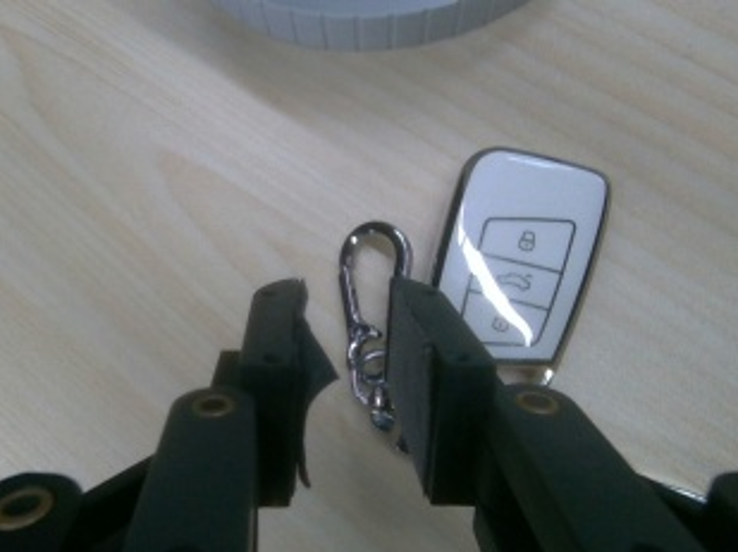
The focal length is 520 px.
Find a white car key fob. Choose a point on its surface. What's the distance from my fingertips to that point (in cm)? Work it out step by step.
Where the fingertips would meet: at (336, 317), depth ≈ 11.2 cm
White car key fob: at (526, 218), depth ≈ 14.8 cm
Forward = object depth - fingertip depth = 14.8 - 11.2 = 3.6 cm
Right of the fingertips ≈ 5.7 cm
Down from the fingertips ≈ -2.6 cm
Straight-line distance = √(forward² + right² + down²) = √(3.6² + 5.7² + (-2.6)²) = 7.2 cm
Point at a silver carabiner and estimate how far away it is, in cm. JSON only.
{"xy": [364, 354], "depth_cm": 15.6}
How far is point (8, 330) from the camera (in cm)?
17.4
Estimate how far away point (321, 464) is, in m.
0.15
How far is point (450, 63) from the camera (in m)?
0.17
